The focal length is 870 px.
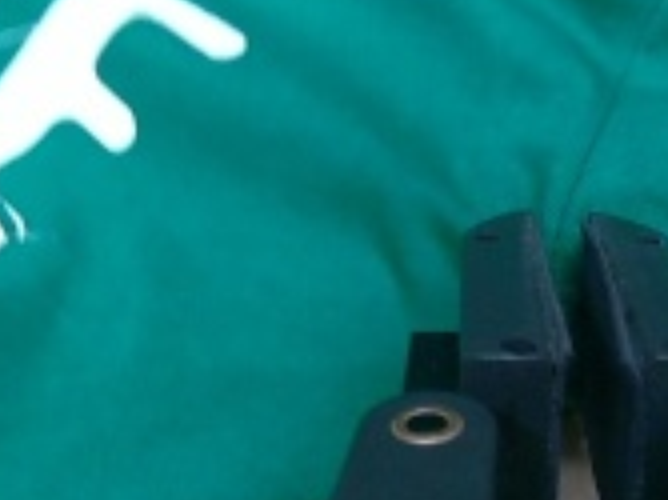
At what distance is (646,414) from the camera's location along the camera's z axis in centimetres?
7.2

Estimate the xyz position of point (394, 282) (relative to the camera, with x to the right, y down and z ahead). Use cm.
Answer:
(0.8, 0.4, 10.9)

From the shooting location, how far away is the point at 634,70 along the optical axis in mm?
123

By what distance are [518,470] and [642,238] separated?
0.118ft

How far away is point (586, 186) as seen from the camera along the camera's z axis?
0.113m

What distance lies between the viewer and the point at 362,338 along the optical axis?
0.104 meters

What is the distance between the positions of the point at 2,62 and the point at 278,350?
6.0 centimetres

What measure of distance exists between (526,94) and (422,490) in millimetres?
75

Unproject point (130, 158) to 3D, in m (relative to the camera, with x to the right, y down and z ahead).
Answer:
(-0.026, -0.012, 0.119)

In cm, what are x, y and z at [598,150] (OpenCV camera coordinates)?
(3.6, -1.4, 11.5)

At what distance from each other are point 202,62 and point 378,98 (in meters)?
0.026

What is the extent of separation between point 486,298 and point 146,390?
0.136 feet

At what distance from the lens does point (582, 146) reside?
4.55 inches

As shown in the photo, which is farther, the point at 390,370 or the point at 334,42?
the point at 334,42

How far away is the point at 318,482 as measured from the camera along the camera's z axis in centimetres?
9.7

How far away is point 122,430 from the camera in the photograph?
10.2 centimetres

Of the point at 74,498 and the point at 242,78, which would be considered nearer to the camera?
the point at 74,498

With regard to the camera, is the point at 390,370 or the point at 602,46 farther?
the point at 602,46

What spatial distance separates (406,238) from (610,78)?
4.1 centimetres

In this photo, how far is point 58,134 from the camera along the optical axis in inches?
4.80

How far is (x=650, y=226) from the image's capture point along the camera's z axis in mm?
110
